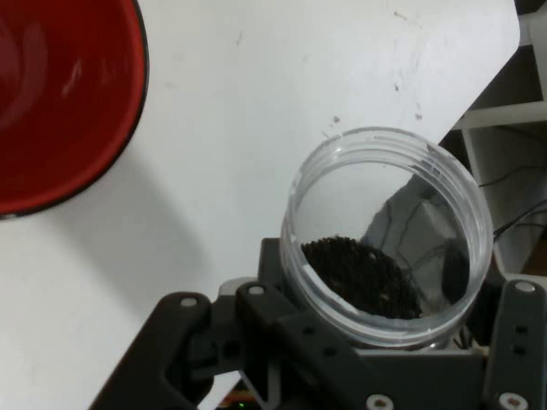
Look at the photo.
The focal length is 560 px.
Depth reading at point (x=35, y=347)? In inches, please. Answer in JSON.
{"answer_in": 12.2}

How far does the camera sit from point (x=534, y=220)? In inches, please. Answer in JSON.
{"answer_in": 62.8}

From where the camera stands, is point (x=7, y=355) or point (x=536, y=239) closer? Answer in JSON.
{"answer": "point (x=7, y=355)"}

